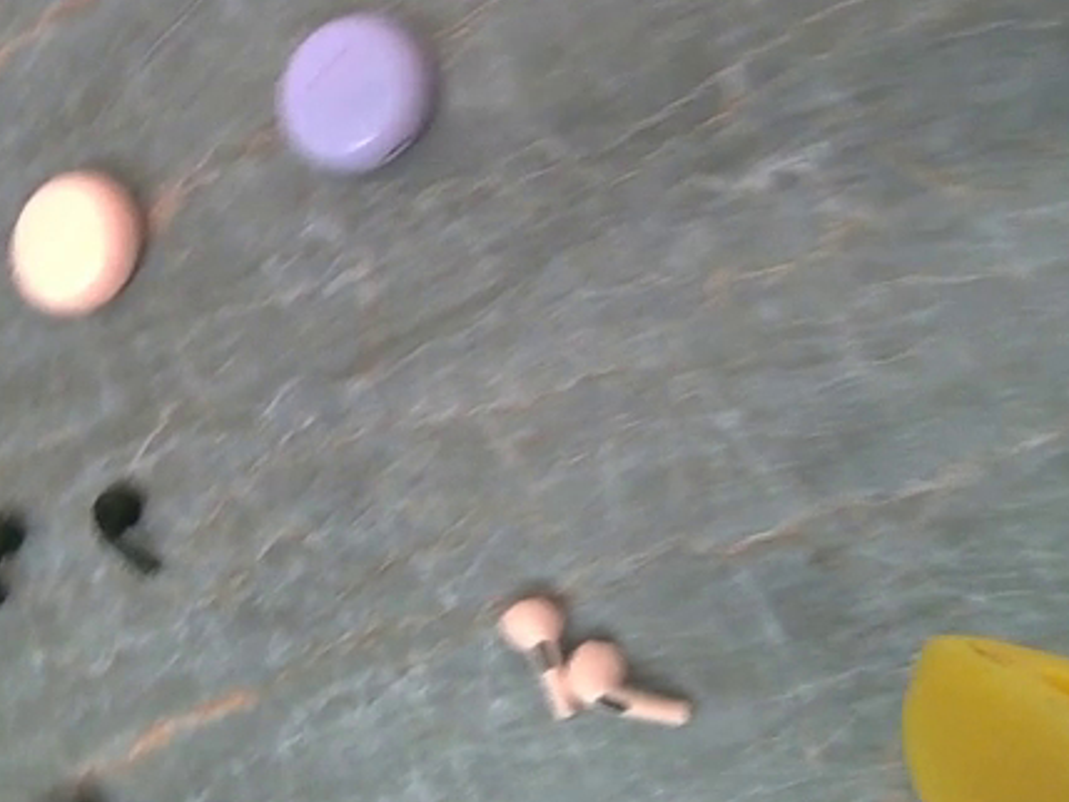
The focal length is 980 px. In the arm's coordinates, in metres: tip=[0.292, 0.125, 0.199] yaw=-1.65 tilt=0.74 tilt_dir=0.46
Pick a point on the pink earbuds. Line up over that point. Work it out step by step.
Pink earbuds: at (591, 671)
Where the gripper would land: (711, 550)
Gap right in the image ≈ -0.031 m
Gap up in the image ≈ -0.032 m
Image right, in the arm's axes = (cos(yaw), sin(yaw)) = (cos(-1.65), sin(-1.65)) = (-0.079, -0.997)
Image up, in the arm's axes = (-sin(yaw), cos(yaw)) = (0.997, -0.079)
Move = gap right · image right + gap up · image up = -0.031 · (-0.079, -0.997) + (-0.032) · (0.997, -0.079) = (-0.029, 0.033) m
New position = tip + move = (0.292, 0.125) + (-0.029, 0.033) = (0.263, 0.158) m
Length of the move = √((-0.029)² + 0.033²) = 0.044 m
Lined up before moving (within 0.02 m)? 0.044 ≥ 0.02, so no
